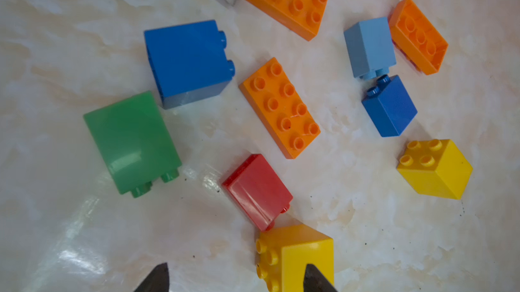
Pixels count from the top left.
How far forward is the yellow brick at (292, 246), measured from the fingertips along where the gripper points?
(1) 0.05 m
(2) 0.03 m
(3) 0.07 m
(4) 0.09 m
(2)
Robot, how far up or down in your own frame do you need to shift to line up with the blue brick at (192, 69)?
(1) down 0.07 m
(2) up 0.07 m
(2)
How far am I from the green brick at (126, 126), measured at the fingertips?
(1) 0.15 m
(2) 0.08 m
(2)
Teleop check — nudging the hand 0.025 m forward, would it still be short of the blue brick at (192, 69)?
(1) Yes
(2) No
(1)
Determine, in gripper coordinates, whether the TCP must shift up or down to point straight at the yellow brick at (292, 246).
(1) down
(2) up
(1)
